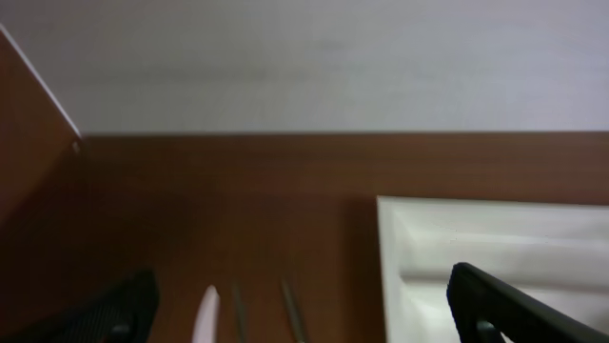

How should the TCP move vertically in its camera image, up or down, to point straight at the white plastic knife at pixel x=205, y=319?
down
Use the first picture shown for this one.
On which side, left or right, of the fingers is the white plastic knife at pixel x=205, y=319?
left
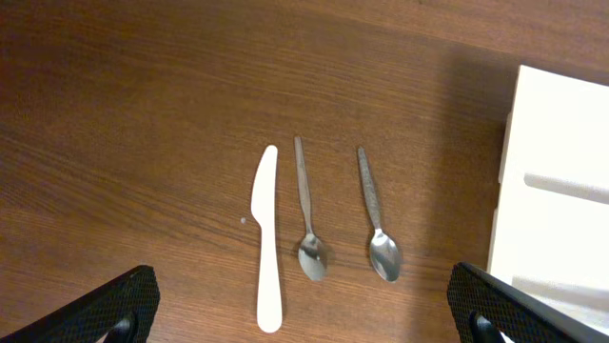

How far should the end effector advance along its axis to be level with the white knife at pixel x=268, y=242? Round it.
around 17 cm
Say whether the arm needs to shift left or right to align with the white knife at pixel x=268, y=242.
left
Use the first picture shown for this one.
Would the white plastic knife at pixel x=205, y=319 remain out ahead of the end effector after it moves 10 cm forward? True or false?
true
